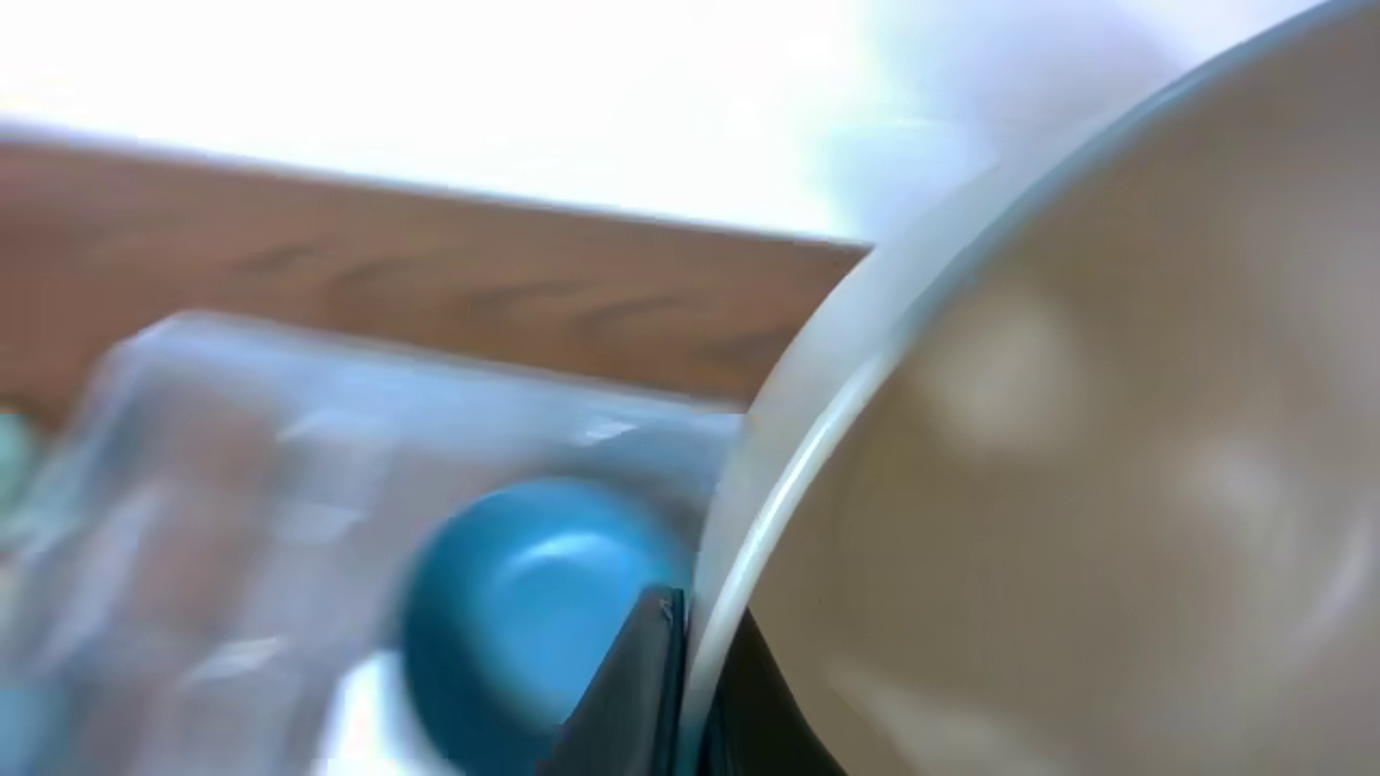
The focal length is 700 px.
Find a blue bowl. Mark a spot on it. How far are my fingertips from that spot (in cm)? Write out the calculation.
Where the fingertips would meet: at (682, 642), depth ≈ 9.5 cm
Blue bowl: at (533, 572), depth ≈ 42.0 cm
Ahead = object depth - fingertip depth = 42.0 - 9.5 = 32.5 cm
Right of the fingertips ≈ -9.0 cm
Down from the fingertips ≈ 7.8 cm
Total distance = sqrt(ahead^2 + right^2 + down^2) = sqrt(32.5^2 + (-9.0)^2 + 7.8^2) = 34.6 cm
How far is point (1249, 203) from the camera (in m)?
0.12
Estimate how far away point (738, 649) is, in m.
0.07
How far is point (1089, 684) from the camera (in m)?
0.14
